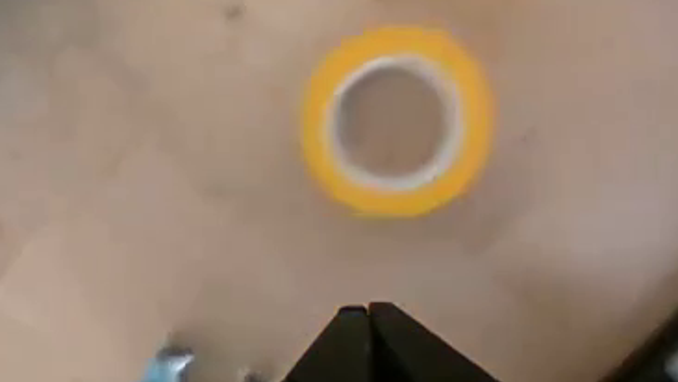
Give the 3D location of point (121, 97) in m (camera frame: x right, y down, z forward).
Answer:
(-0.083, -0.036, 0.227)

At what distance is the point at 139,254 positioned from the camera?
9.22 inches

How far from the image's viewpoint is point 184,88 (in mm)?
225

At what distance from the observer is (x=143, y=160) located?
22.9 cm

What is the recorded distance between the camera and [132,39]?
0.733 feet

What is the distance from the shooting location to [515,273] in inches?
8.81

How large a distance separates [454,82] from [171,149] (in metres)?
0.11

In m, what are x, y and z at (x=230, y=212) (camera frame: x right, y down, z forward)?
(-0.042, 0.008, 0.229)

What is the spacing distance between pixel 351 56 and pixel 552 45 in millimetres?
72

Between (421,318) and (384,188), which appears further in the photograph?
(421,318)

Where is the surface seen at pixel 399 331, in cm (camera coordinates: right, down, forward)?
(0.9, 2.1, 9.1)

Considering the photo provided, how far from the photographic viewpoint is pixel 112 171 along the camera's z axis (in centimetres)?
23.1

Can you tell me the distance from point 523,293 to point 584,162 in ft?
0.17

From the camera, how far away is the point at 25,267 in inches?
9.39

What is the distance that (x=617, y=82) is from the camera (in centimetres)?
21.3

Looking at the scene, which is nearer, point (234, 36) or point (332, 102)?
point (332, 102)

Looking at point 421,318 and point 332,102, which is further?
point 421,318

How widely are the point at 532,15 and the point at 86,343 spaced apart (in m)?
0.21

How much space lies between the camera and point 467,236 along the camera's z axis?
8.80 inches

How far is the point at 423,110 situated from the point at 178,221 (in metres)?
0.10

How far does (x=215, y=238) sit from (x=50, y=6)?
10.7cm
